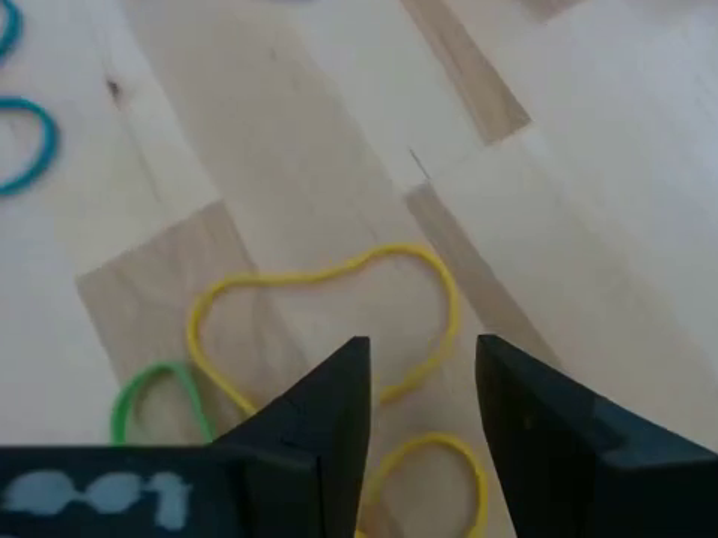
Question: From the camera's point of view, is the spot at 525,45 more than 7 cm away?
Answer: Yes

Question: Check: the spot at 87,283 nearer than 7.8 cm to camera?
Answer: No

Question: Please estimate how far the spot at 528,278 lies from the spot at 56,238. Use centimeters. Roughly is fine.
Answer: The distance is about 14 cm.

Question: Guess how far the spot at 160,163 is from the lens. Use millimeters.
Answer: Approximately 148 mm.

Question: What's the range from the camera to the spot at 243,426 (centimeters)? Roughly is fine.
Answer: It's about 7 cm away.

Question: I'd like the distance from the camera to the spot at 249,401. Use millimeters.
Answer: It's roughly 128 mm from the lens.

